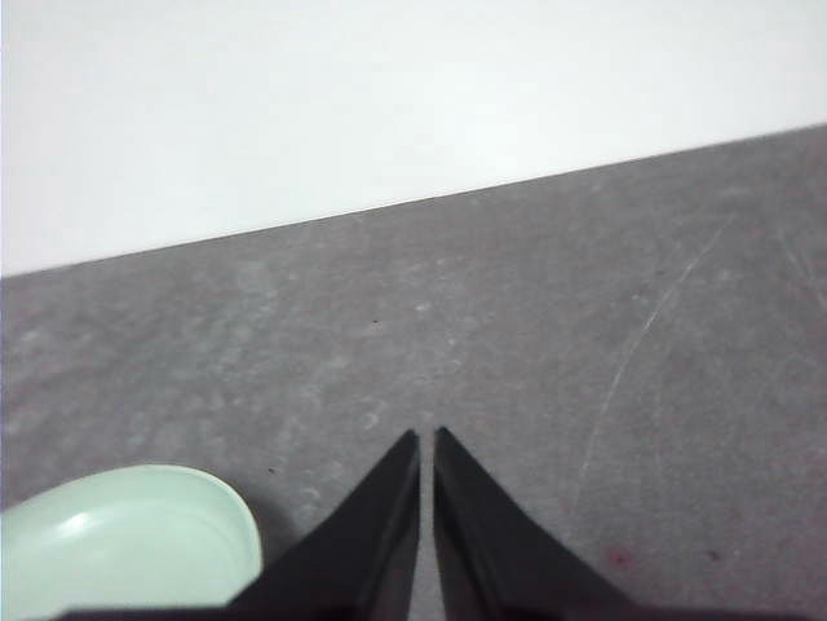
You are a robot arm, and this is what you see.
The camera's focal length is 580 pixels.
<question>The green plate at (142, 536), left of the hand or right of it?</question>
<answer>left</answer>
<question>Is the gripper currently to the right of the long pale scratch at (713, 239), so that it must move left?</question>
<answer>no</answer>
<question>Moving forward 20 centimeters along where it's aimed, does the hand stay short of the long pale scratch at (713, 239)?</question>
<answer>yes</answer>
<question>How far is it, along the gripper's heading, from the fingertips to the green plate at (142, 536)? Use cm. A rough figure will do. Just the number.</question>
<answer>14</answer>
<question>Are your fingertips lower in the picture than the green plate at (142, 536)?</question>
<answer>no</answer>
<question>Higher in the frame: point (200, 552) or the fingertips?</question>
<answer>the fingertips</answer>
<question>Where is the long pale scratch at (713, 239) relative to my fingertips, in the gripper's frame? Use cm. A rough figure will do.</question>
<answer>right: 24, down: 5 and forward: 36</answer>
